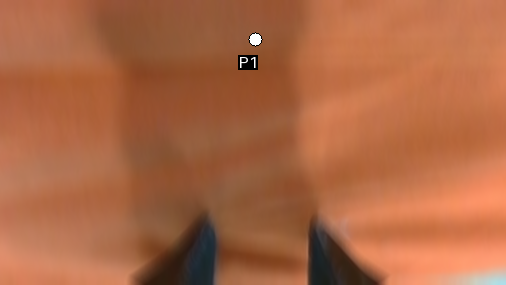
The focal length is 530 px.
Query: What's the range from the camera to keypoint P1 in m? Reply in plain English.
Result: About 0.114 metres from the camera.
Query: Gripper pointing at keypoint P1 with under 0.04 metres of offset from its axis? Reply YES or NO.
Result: NO
